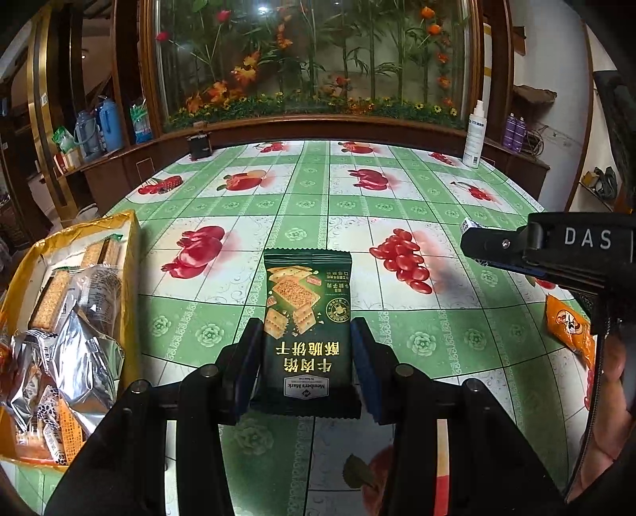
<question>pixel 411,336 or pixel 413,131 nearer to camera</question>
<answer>pixel 411,336</answer>
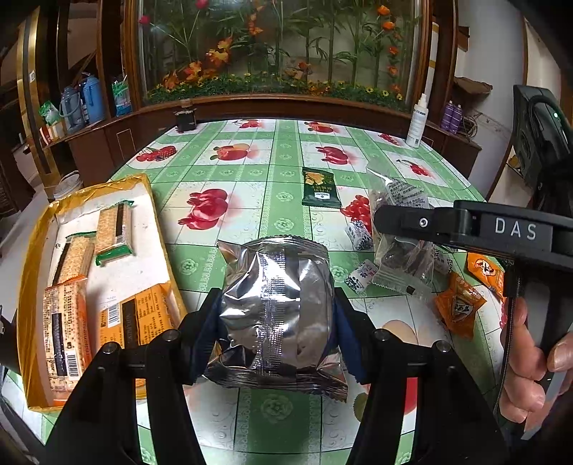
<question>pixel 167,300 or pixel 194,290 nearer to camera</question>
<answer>pixel 167,300</answer>
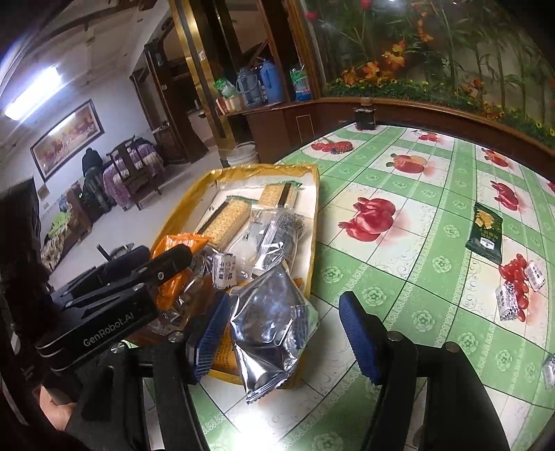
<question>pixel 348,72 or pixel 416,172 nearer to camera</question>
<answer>pixel 416,172</answer>
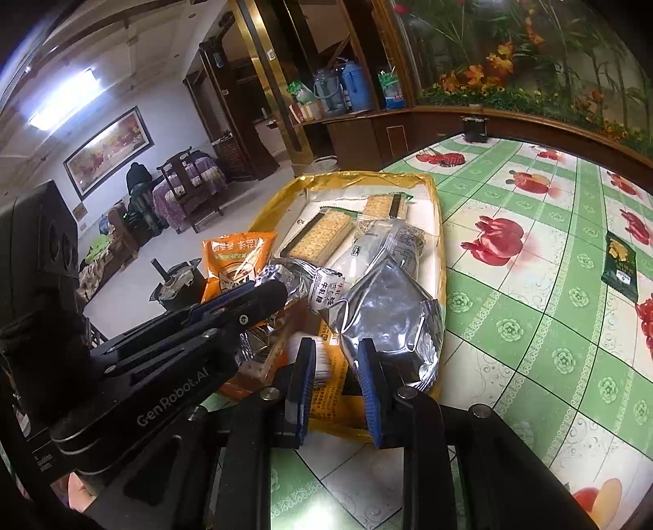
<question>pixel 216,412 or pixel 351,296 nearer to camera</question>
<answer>pixel 216,412</answer>
